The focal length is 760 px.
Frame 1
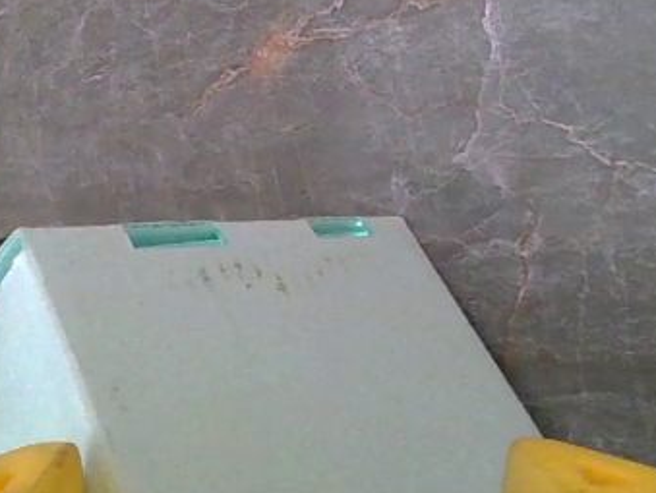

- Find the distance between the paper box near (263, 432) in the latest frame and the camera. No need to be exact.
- The range from the camera to the paper box near (263, 432) in the latest frame is 11 cm.
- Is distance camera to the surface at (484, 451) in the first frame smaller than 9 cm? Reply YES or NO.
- NO
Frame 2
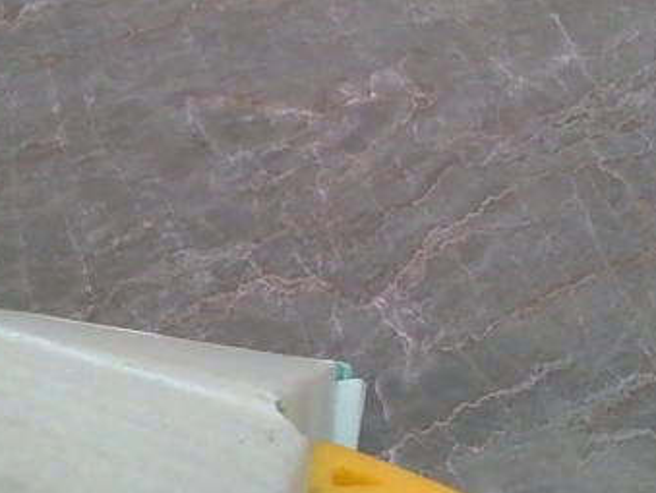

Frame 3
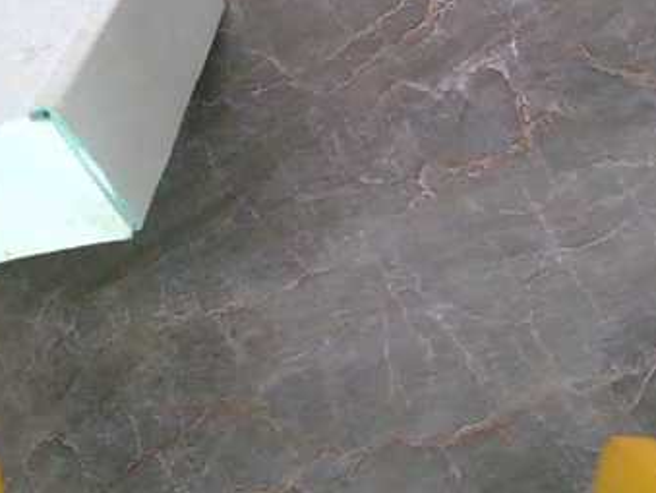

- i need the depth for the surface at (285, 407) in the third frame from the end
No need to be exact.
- The range from the camera to the surface at (285, 407) in the third frame from the end is 12 cm.
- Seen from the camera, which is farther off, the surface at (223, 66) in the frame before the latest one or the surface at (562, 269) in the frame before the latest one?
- Between the surface at (223, 66) in the frame before the latest one and the surface at (562, 269) in the frame before the latest one, the one lying at greater depth is the surface at (223, 66) in the frame before the latest one.
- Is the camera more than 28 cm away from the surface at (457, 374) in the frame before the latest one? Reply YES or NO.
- NO
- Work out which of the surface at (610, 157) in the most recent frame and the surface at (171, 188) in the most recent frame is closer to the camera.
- Checking the surface at (610, 157) in the most recent frame against the surface at (171, 188) in the most recent frame, the one with less depth is the surface at (610, 157) in the most recent frame.
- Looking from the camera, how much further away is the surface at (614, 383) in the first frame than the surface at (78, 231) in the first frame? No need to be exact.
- The depth of the surface at (614, 383) in the first frame exceeds that of the surface at (78, 231) in the first frame by 4 cm.
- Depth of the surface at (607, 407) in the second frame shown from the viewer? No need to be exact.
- Measured from the camera, the surface at (607, 407) in the second frame shown is 21 cm away.
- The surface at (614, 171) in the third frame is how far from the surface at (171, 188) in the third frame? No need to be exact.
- The actual distance between the surface at (171, 188) in the third frame and the surface at (614, 171) in the third frame is close to 14 cm.
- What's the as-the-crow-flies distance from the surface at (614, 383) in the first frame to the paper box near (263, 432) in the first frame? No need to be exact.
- The actual distance between the surface at (614, 383) in the first frame and the paper box near (263, 432) in the first frame is close to 8 cm.
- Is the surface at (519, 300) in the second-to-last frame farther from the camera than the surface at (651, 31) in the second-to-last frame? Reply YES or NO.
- NO
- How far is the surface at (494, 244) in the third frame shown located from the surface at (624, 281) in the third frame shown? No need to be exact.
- The straight-line distance between the surface at (494, 244) in the third frame shown and the surface at (624, 281) in the third frame shown is 3 cm.
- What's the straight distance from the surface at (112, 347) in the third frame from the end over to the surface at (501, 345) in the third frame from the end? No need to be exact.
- Taking depth into account, the surface at (112, 347) in the third frame from the end and the surface at (501, 345) in the third frame from the end are 10 cm apart.
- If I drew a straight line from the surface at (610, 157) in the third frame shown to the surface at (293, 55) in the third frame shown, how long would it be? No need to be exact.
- The estimated distance from the surface at (293, 55) in the third frame shown to the surface at (610, 157) in the third frame shown is 10 cm.
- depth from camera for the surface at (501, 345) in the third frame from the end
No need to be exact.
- Measured from the camera, the surface at (501, 345) in the third frame from the end is 17 cm away.
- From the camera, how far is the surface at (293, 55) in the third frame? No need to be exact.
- The surface at (293, 55) in the third frame lies at roughly 24 cm from the camera.
